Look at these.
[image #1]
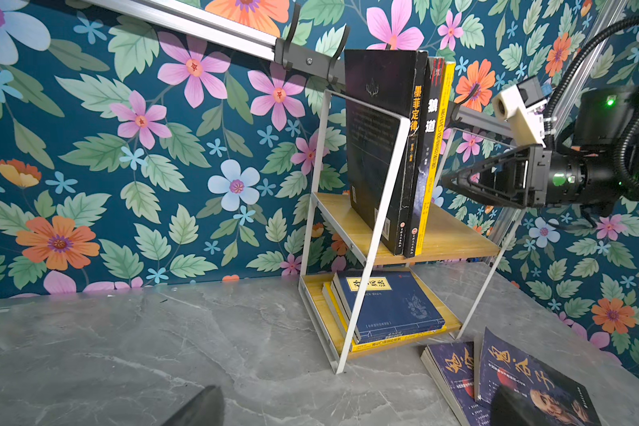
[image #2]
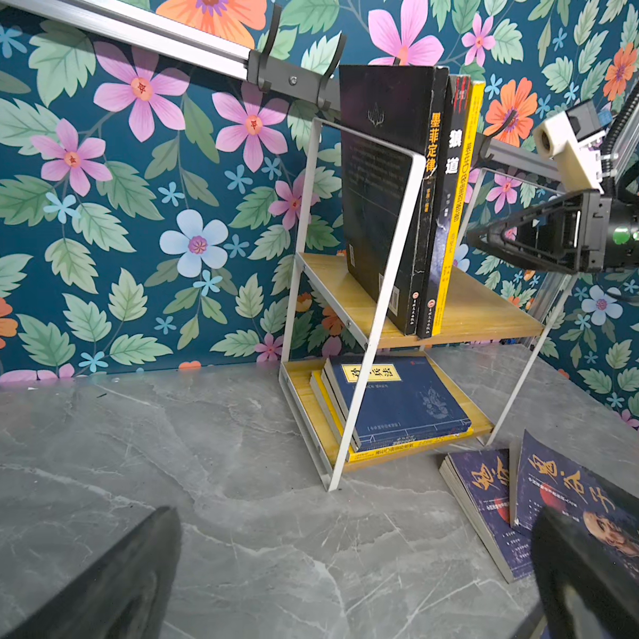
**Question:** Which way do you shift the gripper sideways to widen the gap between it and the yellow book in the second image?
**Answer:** left

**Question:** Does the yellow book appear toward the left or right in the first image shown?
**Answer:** right

